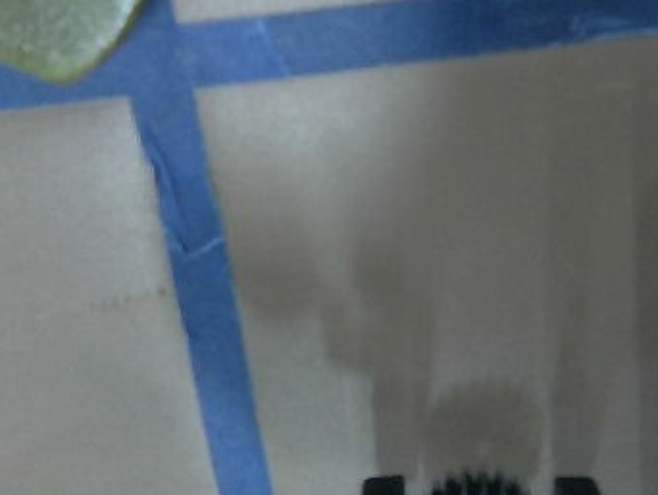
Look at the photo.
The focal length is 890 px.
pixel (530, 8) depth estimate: 13.2 cm.
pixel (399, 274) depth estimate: 15.1 cm.
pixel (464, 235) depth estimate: 14.7 cm.
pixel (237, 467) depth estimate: 16.8 cm.
